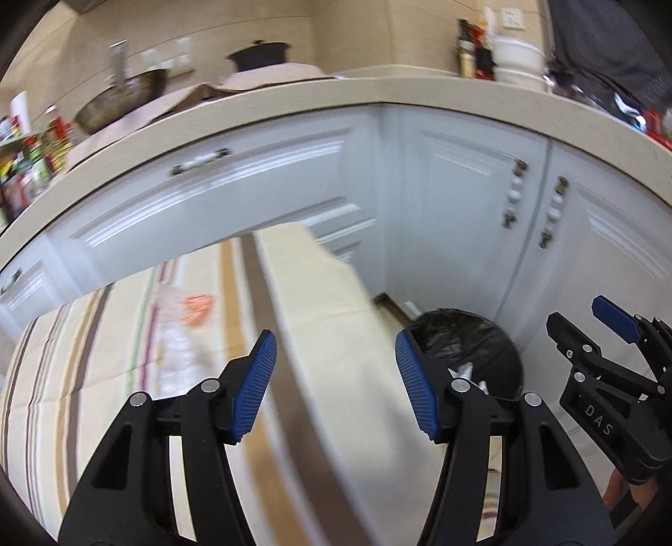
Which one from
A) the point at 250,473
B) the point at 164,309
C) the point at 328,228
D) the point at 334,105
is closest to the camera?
the point at 250,473

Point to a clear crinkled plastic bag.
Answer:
[177, 349]

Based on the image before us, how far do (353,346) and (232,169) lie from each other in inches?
16.26

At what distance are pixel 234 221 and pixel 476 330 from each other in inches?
22.14

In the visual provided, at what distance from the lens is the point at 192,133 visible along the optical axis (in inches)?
13.87

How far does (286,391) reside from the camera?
0.19 m

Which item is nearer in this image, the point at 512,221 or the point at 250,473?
the point at 250,473

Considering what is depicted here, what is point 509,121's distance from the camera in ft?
0.87

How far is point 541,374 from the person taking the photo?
0.38 metres

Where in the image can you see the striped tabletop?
[105,378]

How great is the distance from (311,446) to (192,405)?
0.12 metres

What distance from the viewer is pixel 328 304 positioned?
259 millimetres

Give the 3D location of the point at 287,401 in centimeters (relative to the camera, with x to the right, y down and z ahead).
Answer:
(-3.9, 10.1, 18.1)

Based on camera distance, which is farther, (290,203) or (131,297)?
(290,203)

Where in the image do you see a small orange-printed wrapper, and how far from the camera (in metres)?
(198, 305), 0.261 metres

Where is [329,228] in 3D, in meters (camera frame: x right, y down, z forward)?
(-0.020, -0.108, 0.649)

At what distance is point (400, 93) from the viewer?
425 mm

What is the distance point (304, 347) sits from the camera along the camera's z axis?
0.724ft

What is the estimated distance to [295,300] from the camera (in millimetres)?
267

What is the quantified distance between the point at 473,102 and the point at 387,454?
0.46 metres
